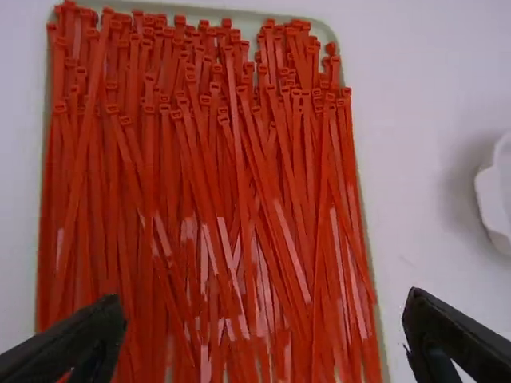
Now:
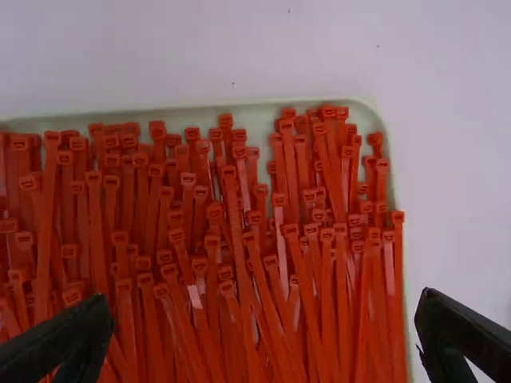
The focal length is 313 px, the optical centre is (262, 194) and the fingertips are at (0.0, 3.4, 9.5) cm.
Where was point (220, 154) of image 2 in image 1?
[222, 40]
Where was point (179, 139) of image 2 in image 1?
[194, 29]
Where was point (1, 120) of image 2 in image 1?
out of view
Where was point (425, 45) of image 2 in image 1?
out of view
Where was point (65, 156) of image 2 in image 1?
[115, 23]
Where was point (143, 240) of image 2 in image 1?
[165, 84]
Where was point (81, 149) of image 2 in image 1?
[127, 21]
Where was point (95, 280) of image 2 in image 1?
[128, 104]
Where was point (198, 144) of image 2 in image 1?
[207, 29]
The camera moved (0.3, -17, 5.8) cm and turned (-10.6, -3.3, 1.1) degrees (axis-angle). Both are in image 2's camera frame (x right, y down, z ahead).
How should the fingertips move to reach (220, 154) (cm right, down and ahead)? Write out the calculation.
Same point in image 1: (222, 40)
Lens distortion: small
With the camera's turn undone = (222, 40) rotated by (10.6, 3.3, -1.1) degrees = (233, -38)
Disparity in y = -38 − 154 = -192 px
Pixels from centre = -38 − 194 = -232 px
Depth = (focal length × move down − pixels from centre × move ahead) ÷ disparity = (313 × (-17) − (-232) × 5.8) ÷ (-192) = (-5321 − (-1345.6)) ÷ (-192) = -3975.4 ÷ (-192) = 20.7 cm
Right of the camera = (x − centre x) × depth ÷ focal length = (220 − 262) × 20.7 ÷ 313 = -2.8 cm
Down from the camera = (y − centre y) × depth ÷ focal length = (154 − 194) × 20.7 ÷ 313 = -2.6 cm
Offset = (right, down, depth) − fingertips = (-2.8, -2.6, 20.7) − (0.0, 3.4, 9.5) = (-2.8, -6.0, 11.2) cm
Between the fingers? no
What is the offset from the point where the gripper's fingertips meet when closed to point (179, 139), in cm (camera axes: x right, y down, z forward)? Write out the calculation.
Same point in image 1: (194, 29)
Lens distortion: small
With the camera's turn undone = (194, 29) rotated by (10.6, 3.3, -1.1) degrees = (201, -50)
Disparity in y = -50 − 139 = -189 px
Pixels from centre = -50 − 194 = -244 px
Depth = (focal length × move down − pixels from centre × move ahead) ÷ disparity = (313 × (-17) − (-244) × 5.8) ÷ (-189) = (-5321 − (-1415.2)) ÷ (-189) = -3905.8 ÷ (-189) = 20.7 cm
Right of the camera = (x − centre x) × depth ÷ focal length = (179 − 262) × 20.7 ÷ 313 = -5.5 cm
Down from the camera = (y − centre y) × depth ÷ focal length = (139 − 194) × 20.7 ÷ 313 = -3.6 cm
Offset = (right, down, depth) − fingertips = (-5.5, -3.6, 20.7) − (0.0, 3.4, 9.5) = (-5.5, -7.0, 11.2) cm
Between the fingers? no
